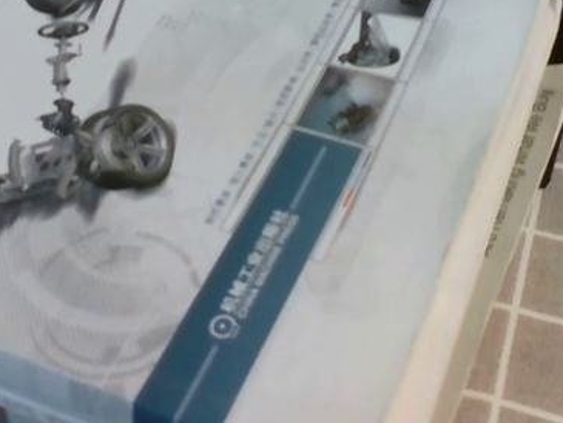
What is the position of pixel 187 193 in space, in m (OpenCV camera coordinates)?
(-0.025, -0.005, 0.247)

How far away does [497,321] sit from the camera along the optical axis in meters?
0.358

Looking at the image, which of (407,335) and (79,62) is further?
(79,62)

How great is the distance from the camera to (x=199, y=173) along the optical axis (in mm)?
251

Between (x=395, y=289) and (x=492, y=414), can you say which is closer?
(x=395, y=289)

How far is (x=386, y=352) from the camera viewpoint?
0.715ft

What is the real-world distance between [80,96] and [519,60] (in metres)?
0.127

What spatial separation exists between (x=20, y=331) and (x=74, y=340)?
1.4 centimetres

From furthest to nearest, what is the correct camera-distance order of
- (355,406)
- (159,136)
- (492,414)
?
(492,414)
(159,136)
(355,406)

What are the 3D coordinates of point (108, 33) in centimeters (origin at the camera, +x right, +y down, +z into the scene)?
(-5.3, -5.5, 28.6)

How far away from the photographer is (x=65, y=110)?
0.266 meters

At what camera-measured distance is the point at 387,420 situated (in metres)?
0.209

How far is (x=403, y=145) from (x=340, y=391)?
0.075 m

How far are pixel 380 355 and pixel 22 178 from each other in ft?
0.350

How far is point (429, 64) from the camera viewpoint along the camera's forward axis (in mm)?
270

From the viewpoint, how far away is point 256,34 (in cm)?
28.4

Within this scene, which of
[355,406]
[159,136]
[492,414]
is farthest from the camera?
[492,414]

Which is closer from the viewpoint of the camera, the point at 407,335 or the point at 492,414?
the point at 407,335

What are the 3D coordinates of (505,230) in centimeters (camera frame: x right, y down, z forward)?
(6.5, 0.6, 27.3)

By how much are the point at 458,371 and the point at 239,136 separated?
0.282 feet

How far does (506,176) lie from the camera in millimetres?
279

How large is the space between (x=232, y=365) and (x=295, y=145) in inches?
2.69

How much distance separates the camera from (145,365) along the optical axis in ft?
0.711
